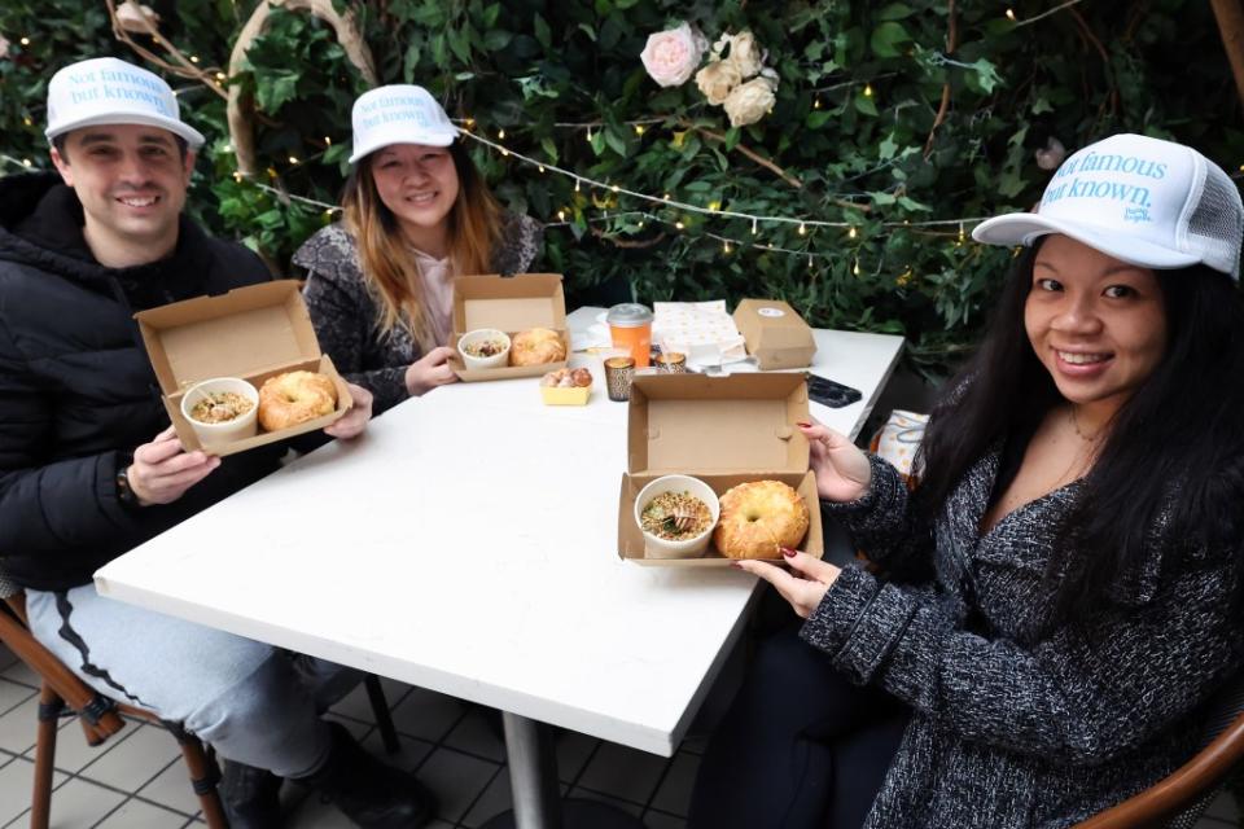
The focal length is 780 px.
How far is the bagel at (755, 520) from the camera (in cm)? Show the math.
Edge pixels: (716, 526), (809, 526)
True span ≈ 14.4 cm
Apparent span = 809 − 716 = 93 px
Depth = focal length × true span ÷ apparent span = 780 × 14.4 ÷ 93 = 120.8 cm
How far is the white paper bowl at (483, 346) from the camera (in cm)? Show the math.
Edge pixels: (456, 348), (510, 348)
True span ≈ 13.9 cm
Apparent span = 510 − 456 = 54 px
Depth = focal length × true span ÷ apparent span = 780 × 13.9 ÷ 54 = 200.8 cm
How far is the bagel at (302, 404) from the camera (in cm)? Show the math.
Edge pixels: (258, 411), (335, 386)
True span ≈ 16.5 cm
Apparent span = √((335 − 258)² + (411 − 386)²) = 81 px
Depth = focal length × true span ÷ apparent span = 780 × 16.5 ÷ 81 = 158.9 cm
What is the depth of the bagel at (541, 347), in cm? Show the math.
Edge pixels: (509, 351), (566, 346)
True span ≈ 14.7 cm
Apparent span = √((566 − 509)² + (351 − 346)²) = 57 px
Depth = focal length × true span ÷ apparent span = 780 × 14.7 ÷ 57 = 201.2 cm
